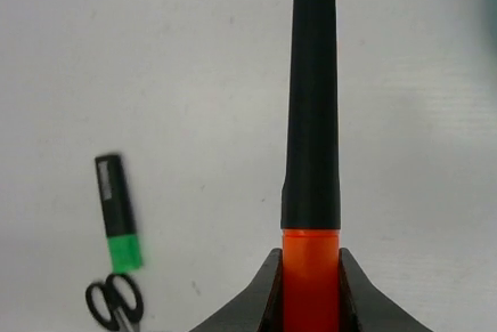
how long is the thing, the green highlighter
Give it in metres. Leave out the unit.

0.103

Depth of the green highlighter from the viewer? Give it in metres. Leave out the unit.

0.391

how wide the green highlighter is? Give it in metres. Leave out the unit.

0.026

